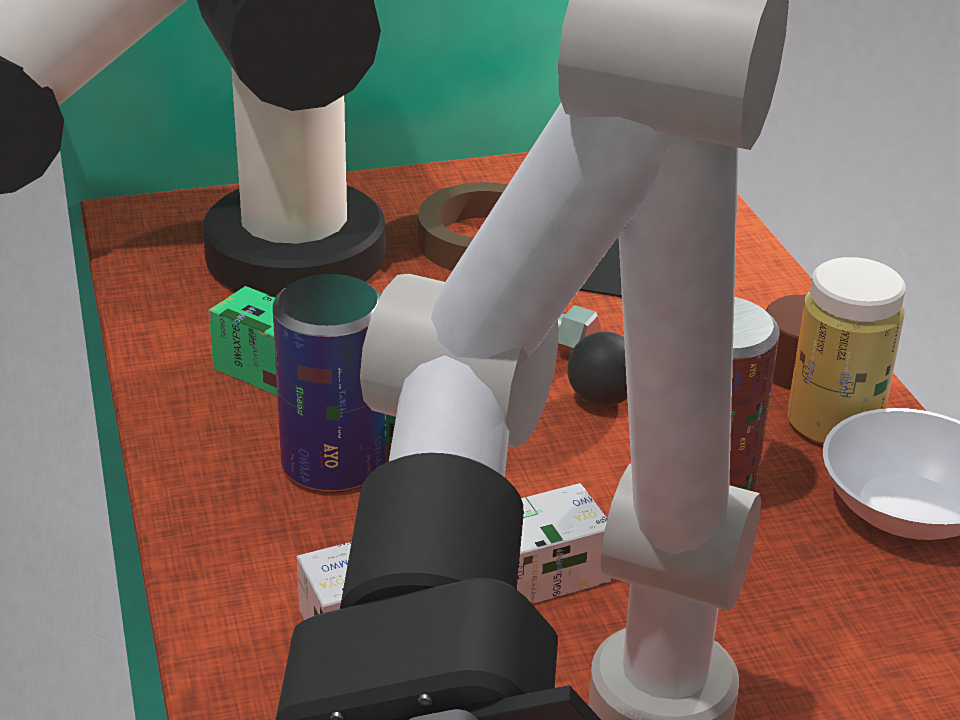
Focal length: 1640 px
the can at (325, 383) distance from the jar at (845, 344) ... 32.1 cm
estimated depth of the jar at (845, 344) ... 101.1 cm
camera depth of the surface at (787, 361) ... 110.2 cm
